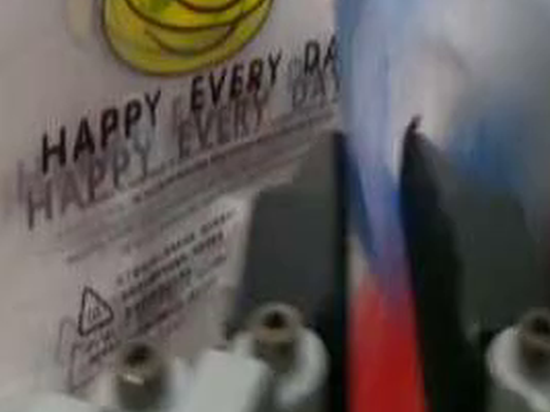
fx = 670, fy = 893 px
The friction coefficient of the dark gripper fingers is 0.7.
Depth estimate for the surface at (17, 48), please. -> Approx. 30.5cm.
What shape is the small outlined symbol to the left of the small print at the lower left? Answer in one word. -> Triangle
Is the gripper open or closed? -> The gripper is open, with a gap between its two fingers.
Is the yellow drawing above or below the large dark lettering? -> The yellow drawing is above the large dark lettering.
What distance is the hanging printed bag at (110, 31) from the camera at? -> Approx. 33.5cm.
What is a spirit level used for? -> A spirit level is used to check whether a surface is perfectly horizontal or vertical.
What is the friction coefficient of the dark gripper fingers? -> The friction coefficient of the dark gripper fingers is 0.7.
Okay, the surface at (143, 101) versus the surface at (310, 85): which one's closer to the camera? -> The surface at (143, 101).
